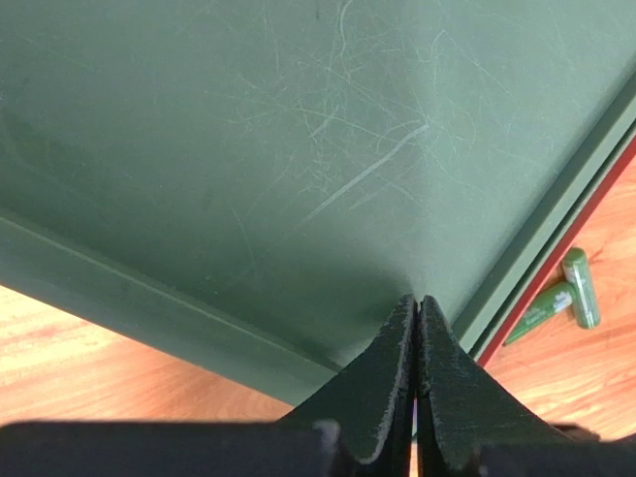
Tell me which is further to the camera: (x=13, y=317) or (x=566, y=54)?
(x=13, y=317)

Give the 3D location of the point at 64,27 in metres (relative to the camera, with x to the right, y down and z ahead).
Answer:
(-0.040, -0.034, 0.109)

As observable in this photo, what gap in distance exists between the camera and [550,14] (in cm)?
13.6

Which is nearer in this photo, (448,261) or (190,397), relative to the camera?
(448,261)

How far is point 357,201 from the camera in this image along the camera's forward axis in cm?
13.3

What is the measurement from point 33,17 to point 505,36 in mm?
91

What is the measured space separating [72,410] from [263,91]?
29.7 cm

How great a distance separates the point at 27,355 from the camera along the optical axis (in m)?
0.346

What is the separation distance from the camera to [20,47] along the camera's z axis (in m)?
0.108

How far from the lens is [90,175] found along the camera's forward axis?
116 mm

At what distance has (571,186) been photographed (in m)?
0.145

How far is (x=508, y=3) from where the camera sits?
0.132 m

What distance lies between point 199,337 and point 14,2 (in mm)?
64

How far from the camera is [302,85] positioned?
124mm

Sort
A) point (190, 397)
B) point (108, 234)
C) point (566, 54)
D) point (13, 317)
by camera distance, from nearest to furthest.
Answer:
point (108, 234), point (566, 54), point (13, 317), point (190, 397)

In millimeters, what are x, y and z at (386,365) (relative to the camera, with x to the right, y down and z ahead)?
(12, 21, 103)

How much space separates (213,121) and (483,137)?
5.9 cm

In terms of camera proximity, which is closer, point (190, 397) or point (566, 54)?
point (566, 54)

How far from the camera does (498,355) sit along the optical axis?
0.465 meters

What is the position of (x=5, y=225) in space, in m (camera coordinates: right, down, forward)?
(-0.050, -0.002, 0.110)

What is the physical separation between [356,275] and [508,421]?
6.0 centimetres

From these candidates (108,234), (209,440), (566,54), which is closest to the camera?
(209,440)

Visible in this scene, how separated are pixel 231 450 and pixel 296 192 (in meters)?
0.096
